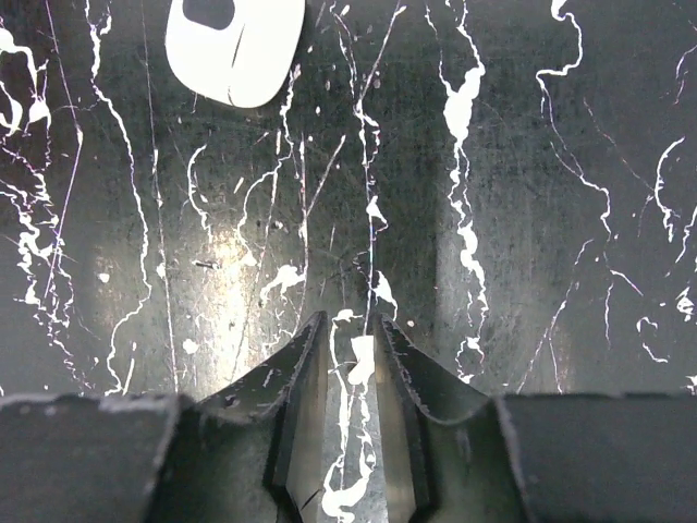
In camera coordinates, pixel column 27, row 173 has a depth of 182 mm.
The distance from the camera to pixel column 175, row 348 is 192 mm.
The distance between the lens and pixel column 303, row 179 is 176 mm.
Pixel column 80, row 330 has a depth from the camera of 194 mm.
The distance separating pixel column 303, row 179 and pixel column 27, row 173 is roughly 120 mm.
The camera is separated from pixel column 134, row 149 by 178 mm.
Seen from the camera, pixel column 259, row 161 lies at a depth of 176 mm.
